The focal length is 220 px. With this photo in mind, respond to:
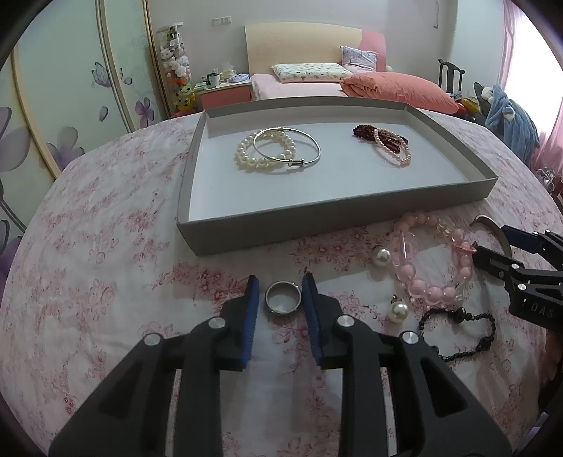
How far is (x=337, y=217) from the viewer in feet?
0.451

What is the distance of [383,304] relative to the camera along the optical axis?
11.7 cm

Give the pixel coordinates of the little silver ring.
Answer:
[283,298]

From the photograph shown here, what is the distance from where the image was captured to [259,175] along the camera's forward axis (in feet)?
0.641

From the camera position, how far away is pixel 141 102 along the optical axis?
1197mm

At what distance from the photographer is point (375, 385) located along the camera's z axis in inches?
1.69

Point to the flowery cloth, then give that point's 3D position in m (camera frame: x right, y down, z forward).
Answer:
(106, 281), at (-0.141, 0.042, 0.128)

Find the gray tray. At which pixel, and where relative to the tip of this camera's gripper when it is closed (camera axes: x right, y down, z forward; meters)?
(282, 225), offset (0.001, -0.037, 0.001)

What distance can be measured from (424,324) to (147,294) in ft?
0.604

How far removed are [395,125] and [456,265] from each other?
9.75 inches

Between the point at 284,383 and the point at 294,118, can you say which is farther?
the point at 294,118

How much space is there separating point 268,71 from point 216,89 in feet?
1.861

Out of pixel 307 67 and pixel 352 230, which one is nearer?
pixel 352 230

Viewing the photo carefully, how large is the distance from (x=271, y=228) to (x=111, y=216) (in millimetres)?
178

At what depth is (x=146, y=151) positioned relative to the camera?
256mm

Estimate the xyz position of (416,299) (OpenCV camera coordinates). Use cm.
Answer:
(8.7, 4.6, 11.5)

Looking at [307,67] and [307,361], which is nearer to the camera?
[307,361]

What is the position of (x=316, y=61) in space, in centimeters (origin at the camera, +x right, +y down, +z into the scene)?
(35.3, -166.1, 164.0)

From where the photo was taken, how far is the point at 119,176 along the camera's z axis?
220mm

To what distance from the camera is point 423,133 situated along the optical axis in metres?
0.258
